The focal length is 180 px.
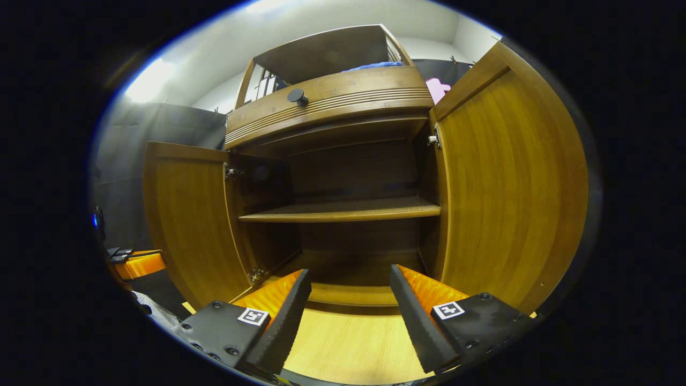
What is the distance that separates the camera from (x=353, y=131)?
0.400m

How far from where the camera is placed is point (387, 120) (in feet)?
1.047

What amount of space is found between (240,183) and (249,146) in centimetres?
12.8

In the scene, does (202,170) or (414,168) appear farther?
(414,168)

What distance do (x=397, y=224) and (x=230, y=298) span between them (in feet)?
2.287

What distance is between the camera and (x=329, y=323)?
37.7 centimetres

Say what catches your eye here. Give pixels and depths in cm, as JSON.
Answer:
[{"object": "shoe cabinet", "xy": [343, 91], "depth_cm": 31.4}, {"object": "brown wooden cabinet", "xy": [343, 214], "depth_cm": 38.3}]

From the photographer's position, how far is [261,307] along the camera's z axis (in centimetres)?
7.6

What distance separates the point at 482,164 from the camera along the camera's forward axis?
15.2cm

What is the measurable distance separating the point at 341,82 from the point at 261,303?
45.0 centimetres

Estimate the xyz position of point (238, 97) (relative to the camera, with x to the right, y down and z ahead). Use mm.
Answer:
(-352, -376, 395)

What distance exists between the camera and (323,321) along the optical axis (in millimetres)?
386

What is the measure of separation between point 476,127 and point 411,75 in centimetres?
26.1

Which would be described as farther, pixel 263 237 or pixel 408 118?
pixel 263 237

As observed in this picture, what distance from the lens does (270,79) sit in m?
0.446

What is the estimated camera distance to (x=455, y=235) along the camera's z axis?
0.245 meters

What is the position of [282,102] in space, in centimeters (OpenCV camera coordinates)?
(-15.6, -27.1, 34.8)

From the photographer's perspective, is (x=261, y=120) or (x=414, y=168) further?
(x=414, y=168)
